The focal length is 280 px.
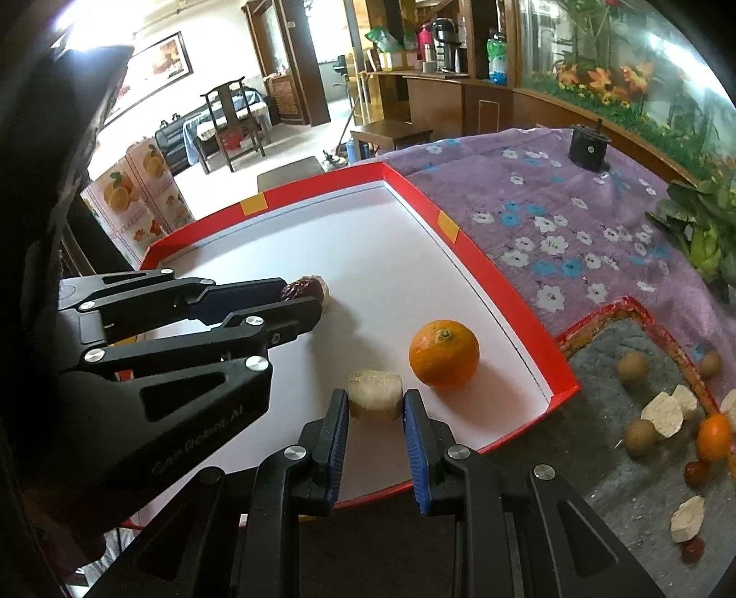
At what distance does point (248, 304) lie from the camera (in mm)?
137

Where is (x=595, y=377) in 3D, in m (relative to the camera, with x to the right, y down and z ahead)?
(0.135, 0.030, 0.130)

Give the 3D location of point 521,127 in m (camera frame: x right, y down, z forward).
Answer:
(0.733, -0.973, 0.978)

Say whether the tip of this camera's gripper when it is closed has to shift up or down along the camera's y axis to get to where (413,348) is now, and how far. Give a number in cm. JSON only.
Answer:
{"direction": "up", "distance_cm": 2.6}

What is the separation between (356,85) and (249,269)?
216.8cm

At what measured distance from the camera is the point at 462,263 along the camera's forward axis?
0.606 feet

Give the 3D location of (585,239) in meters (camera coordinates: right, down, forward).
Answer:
(0.202, -0.082, 0.201)

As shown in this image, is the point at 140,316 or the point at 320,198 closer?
the point at 140,316

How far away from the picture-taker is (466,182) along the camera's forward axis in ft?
0.881

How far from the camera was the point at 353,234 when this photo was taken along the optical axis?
22.4 centimetres

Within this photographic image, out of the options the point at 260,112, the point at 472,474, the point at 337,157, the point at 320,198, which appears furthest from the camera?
the point at 260,112

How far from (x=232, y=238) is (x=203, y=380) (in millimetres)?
222

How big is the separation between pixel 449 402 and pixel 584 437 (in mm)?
83

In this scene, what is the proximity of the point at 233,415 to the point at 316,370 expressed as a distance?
0.083 metres

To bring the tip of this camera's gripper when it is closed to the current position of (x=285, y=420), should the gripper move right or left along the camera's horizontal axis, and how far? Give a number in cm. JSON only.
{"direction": "left", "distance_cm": 4.6}

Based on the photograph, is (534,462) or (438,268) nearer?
(534,462)

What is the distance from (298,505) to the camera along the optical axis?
0.064 m

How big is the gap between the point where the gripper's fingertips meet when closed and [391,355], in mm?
34

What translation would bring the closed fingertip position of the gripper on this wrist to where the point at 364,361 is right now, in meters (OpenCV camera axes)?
(-0.005, -0.018, 0.025)

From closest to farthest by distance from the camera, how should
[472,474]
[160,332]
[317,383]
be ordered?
1. [472,474]
2. [317,383]
3. [160,332]

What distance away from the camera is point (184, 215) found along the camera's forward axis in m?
0.490

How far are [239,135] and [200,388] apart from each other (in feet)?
12.764

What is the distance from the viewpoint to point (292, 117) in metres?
3.067

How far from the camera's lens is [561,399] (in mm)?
103

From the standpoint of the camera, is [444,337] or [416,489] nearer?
[416,489]

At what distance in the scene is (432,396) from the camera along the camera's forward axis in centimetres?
13.8

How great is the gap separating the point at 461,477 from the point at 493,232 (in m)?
0.208
